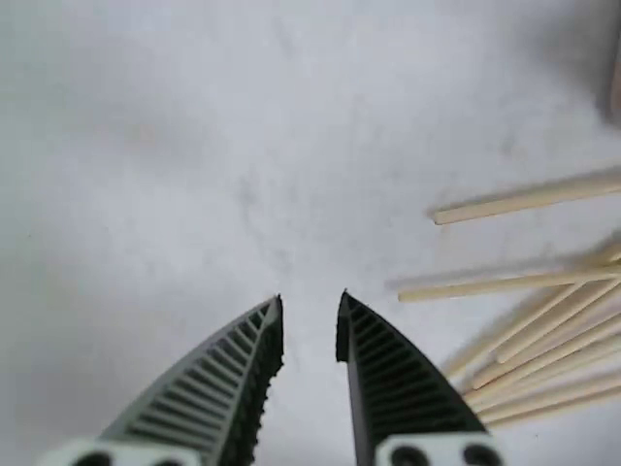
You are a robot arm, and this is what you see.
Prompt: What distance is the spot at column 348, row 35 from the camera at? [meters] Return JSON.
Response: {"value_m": 0.156}

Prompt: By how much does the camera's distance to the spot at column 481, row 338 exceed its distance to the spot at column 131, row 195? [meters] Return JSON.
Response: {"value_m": 0.034}

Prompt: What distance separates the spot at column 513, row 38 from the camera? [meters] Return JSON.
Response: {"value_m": 0.157}

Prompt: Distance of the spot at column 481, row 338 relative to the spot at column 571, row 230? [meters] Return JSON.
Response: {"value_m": 0.064}

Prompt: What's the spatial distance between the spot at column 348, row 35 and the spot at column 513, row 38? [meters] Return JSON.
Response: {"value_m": 0.059}

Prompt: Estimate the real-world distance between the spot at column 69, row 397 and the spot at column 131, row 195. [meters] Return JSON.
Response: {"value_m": 0.118}

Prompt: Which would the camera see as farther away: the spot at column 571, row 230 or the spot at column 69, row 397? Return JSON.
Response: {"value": "spot at column 69, row 397"}

